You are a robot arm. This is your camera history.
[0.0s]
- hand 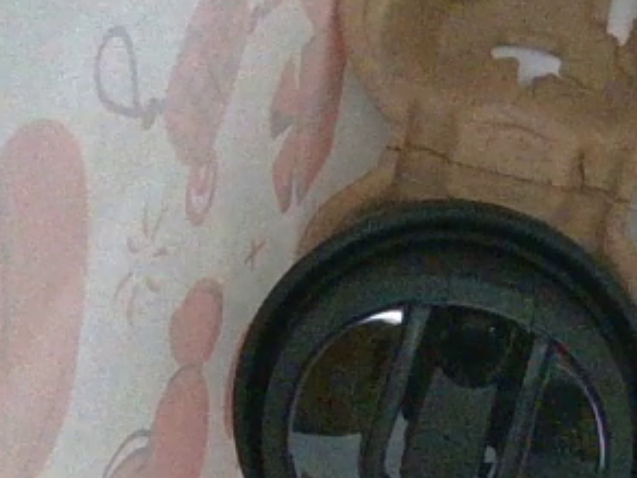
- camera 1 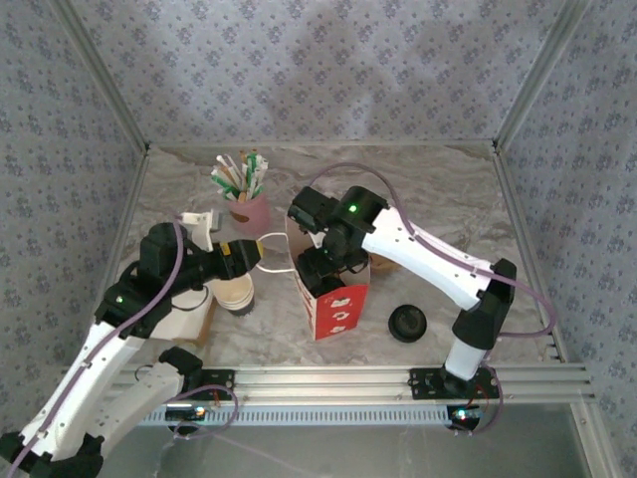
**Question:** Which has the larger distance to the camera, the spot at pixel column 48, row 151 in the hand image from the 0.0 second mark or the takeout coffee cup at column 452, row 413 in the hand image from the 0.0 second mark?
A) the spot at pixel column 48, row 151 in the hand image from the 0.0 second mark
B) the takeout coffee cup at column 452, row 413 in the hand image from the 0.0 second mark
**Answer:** B) the takeout coffee cup at column 452, row 413 in the hand image from the 0.0 second mark

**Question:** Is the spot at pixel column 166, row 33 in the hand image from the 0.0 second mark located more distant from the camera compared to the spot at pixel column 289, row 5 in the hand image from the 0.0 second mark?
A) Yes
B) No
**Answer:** B) No

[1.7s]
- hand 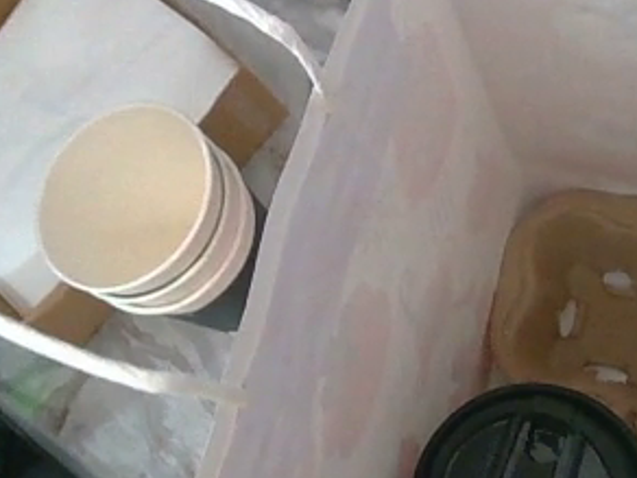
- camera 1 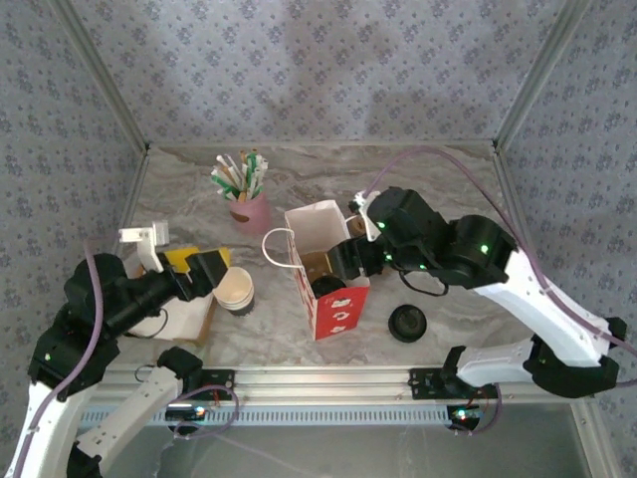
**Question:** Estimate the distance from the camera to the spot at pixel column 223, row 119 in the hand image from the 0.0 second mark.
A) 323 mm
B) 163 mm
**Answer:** B) 163 mm

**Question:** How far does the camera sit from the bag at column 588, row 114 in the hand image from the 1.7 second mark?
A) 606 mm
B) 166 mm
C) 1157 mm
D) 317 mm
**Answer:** D) 317 mm

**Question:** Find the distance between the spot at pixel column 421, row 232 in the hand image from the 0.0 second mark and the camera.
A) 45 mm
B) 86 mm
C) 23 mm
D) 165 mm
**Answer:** D) 165 mm

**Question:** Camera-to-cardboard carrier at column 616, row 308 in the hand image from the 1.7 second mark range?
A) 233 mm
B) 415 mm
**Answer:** B) 415 mm

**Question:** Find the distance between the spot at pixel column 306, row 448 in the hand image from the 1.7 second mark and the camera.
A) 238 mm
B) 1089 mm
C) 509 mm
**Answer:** A) 238 mm

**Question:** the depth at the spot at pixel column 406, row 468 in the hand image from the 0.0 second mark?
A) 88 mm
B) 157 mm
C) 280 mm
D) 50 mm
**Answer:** B) 157 mm

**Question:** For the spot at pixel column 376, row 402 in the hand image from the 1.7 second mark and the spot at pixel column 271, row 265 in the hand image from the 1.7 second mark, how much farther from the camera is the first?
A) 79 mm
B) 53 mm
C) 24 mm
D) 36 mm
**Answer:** A) 79 mm

